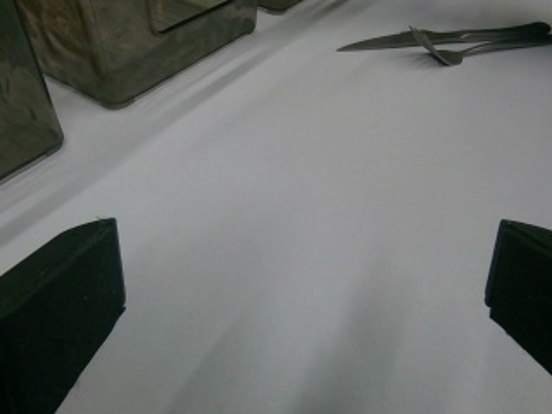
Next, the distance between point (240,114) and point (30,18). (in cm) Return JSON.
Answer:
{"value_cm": 12.3}
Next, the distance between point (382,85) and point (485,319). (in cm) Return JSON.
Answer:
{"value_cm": 17.5}
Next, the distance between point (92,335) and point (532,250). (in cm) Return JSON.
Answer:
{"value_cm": 8.7}
